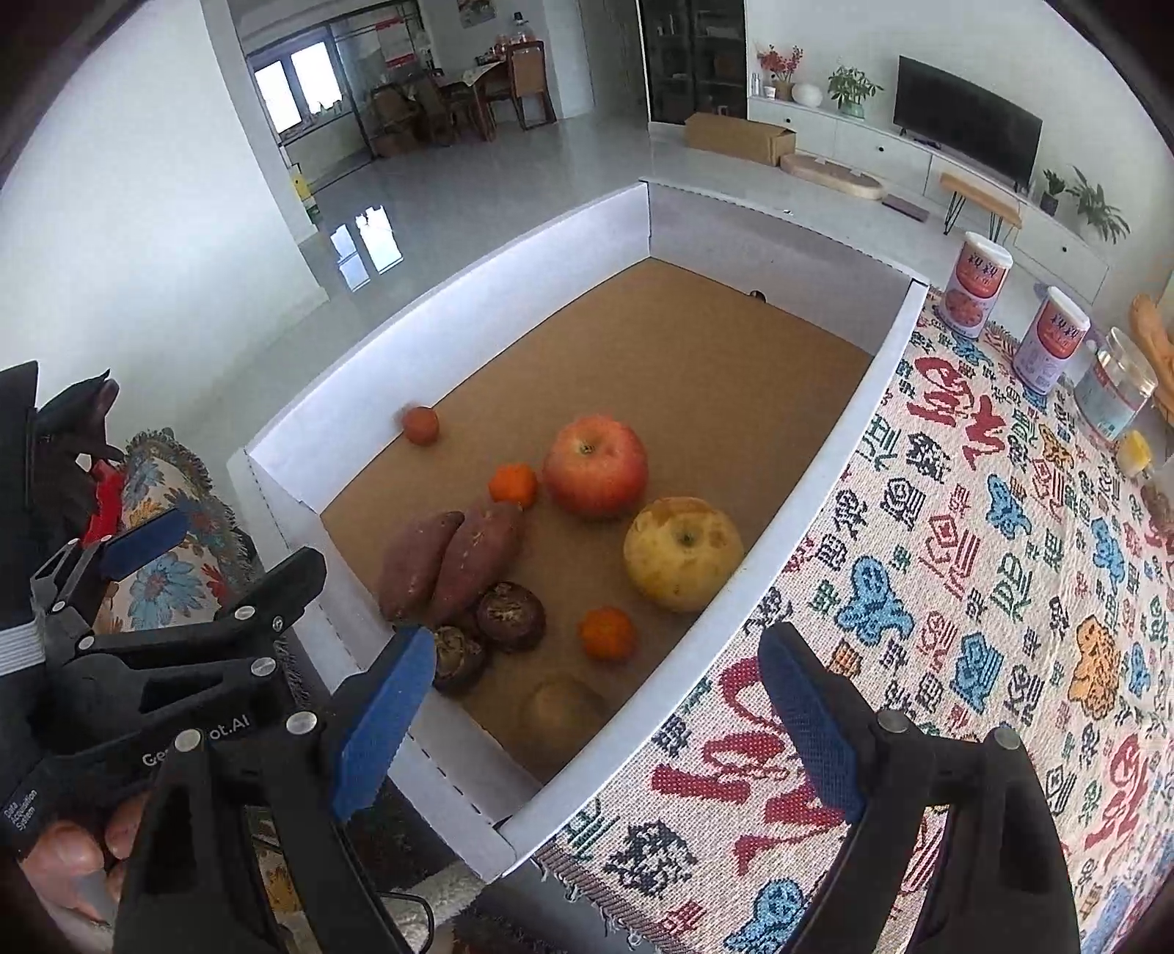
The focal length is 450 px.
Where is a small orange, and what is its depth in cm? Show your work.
Position in the image: (605, 630)
Edges: (578, 634), (635, 634)
Apparent span = 635 - 578 = 57 px
True span ≈ 3.0 cm
Depth = focal length * true span / apparent span = 450 * 3.0 / 57 = 23.7 cm
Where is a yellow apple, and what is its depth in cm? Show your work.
Position in the image: (682, 548)
Edges: (647, 597), (711, 507)
Apparent span = sqrt((711 - 647)^2 + (597 - 507)^2) = 110 px
True span ≈ 5.7 cm
Depth = focal length * true span / apparent span = 450 * 5.7 / 110 = 23.3 cm
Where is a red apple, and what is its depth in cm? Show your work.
Position in the image: (596, 461)
Edges: (551, 447), (644, 489)
Apparent span = sqrt((644 - 551)^2 + (489 - 447)^2) = 102 px
True span ≈ 6.0 cm
Depth = focal length * true span / apparent span = 450 * 6.0 / 102 = 26.5 cm
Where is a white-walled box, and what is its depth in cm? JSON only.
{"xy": [486, 806], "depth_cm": 14.1}
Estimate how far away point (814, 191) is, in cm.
171.3
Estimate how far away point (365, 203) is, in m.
2.387
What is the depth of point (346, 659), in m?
0.162
